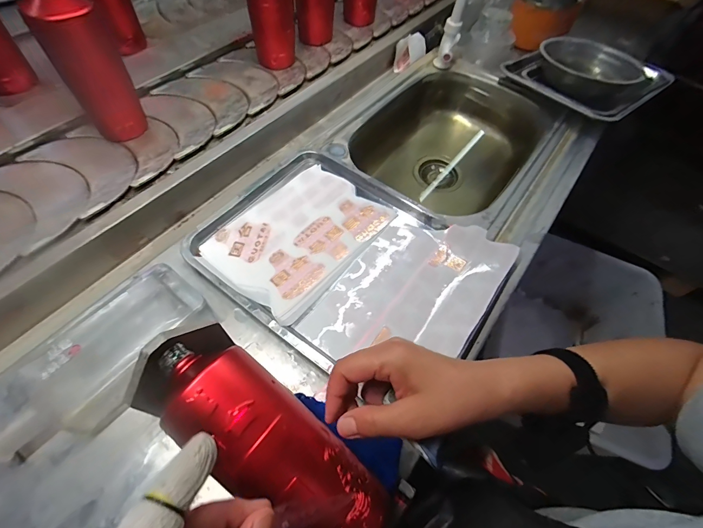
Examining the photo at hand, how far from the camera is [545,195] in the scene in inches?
23.05

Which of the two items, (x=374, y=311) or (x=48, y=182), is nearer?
(x=374, y=311)

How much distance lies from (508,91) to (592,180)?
806 millimetres

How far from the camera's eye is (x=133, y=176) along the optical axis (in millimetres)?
517

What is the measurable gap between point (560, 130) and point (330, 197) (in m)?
0.489

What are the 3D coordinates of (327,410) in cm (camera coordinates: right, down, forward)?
(-1.9, 11.5, 27.0)

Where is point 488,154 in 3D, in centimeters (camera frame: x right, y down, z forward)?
(30.5, -24.3, 76.3)

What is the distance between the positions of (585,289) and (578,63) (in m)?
0.695

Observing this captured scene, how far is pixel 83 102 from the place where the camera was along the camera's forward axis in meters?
0.501

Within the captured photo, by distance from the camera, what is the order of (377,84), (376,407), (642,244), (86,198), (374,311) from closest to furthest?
(376,407) < (374,311) < (86,198) < (377,84) < (642,244)

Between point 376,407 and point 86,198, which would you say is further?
point 86,198

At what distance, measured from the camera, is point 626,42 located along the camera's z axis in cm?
94.9

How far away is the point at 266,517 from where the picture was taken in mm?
181

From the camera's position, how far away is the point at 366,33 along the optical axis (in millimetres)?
789

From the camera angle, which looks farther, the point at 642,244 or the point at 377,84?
the point at 642,244

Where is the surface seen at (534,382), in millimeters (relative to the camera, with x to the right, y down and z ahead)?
(140, 91, 264)

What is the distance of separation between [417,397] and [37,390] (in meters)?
0.374

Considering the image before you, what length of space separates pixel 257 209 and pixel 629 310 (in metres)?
1.151

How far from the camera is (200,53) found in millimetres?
671

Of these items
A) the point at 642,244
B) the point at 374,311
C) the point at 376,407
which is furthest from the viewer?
the point at 642,244

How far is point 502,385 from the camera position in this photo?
0.842 ft

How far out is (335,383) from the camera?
0.265 metres

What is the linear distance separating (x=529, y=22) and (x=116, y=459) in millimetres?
1137
